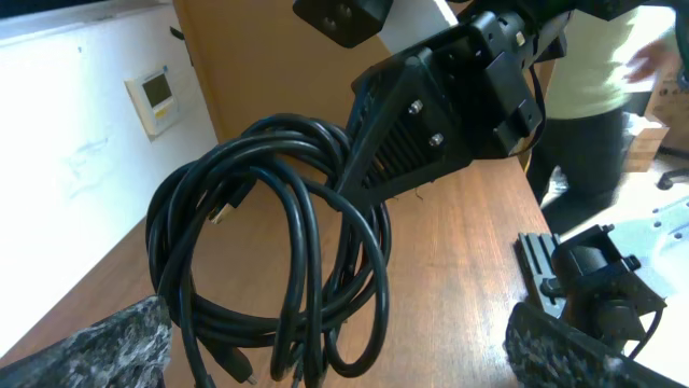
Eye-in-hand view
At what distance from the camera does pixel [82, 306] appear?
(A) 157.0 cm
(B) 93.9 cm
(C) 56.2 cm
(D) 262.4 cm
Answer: C
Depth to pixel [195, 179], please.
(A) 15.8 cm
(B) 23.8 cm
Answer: A
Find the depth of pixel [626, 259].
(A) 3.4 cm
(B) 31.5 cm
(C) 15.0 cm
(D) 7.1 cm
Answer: B
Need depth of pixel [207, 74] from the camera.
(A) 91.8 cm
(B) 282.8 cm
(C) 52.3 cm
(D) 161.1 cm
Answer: A
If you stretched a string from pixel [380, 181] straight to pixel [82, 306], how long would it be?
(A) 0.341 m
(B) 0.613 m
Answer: B
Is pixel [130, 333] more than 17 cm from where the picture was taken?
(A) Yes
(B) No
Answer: B
